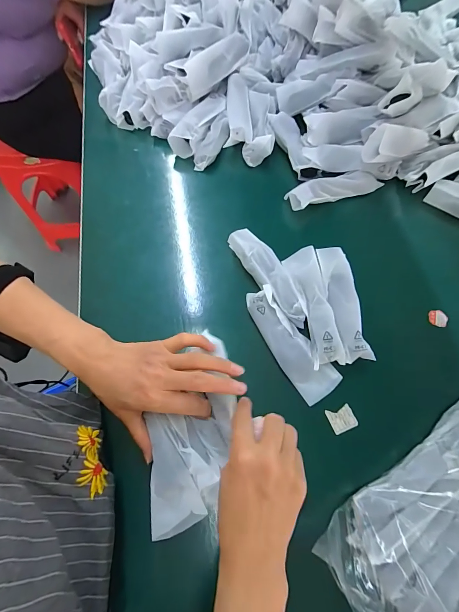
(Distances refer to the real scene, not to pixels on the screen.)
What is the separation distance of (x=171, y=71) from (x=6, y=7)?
0.427 meters

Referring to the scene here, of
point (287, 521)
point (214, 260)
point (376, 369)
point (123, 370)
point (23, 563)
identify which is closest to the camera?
point (23, 563)

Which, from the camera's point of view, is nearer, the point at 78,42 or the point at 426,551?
the point at 426,551

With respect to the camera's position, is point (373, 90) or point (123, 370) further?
point (373, 90)

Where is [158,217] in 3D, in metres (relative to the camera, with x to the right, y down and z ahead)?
(-0.108, -0.134, 0.466)

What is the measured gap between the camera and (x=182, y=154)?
50.9cm

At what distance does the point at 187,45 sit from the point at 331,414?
0.647m

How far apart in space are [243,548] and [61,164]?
43.52 inches

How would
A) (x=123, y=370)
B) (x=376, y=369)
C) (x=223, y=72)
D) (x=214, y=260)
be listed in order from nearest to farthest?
(x=123, y=370)
(x=376, y=369)
(x=214, y=260)
(x=223, y=72)

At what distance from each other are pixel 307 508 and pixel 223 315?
0.245 m

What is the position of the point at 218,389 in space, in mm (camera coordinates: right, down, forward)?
(-11, 81, 294)

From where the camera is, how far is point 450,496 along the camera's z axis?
0.900 ft

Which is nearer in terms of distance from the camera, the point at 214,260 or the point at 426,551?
the point at 426,551

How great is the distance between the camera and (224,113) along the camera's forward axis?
1.700ft

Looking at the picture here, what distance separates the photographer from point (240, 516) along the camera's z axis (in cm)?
24.0

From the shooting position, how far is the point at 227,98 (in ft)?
1.753

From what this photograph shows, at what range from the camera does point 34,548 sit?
7.83 inches

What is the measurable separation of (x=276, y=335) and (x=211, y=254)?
0.158 m

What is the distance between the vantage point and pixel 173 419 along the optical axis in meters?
0.315

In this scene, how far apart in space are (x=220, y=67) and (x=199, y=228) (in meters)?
0.302

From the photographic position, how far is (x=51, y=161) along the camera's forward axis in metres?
0.949

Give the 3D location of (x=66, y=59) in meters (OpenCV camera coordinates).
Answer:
(-0.407, -0.615, 0.762)

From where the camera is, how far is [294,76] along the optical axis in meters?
0.535
